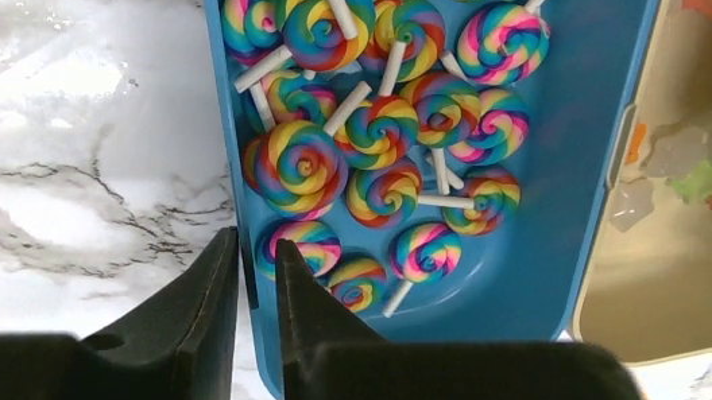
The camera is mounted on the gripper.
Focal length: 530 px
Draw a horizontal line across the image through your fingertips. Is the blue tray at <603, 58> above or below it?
above
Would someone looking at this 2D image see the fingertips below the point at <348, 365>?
no
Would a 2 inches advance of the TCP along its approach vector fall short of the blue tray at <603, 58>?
no
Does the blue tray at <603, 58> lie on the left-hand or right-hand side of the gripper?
right
